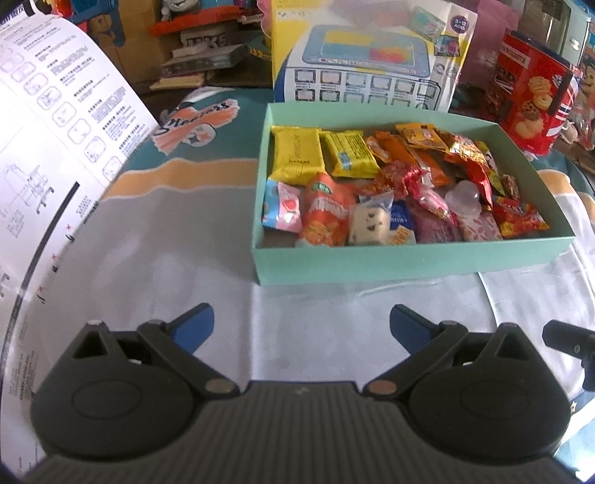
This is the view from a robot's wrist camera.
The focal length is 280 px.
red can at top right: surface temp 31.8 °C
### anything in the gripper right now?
No, it's empty

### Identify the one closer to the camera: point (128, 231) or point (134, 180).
Point (128, 231).

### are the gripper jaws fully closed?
No, they're open

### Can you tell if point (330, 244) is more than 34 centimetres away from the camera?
No.

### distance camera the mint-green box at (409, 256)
21.9 centimetres.

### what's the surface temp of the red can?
The red can's surface is at 31.8 °C.

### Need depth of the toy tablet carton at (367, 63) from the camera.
36.2 centimetres.

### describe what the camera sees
An open two-finger gripper faces an open box of assorted wrapped snacks on a patterned cloth, with a red can, a yellow and white carton and a large printed sheet around it.

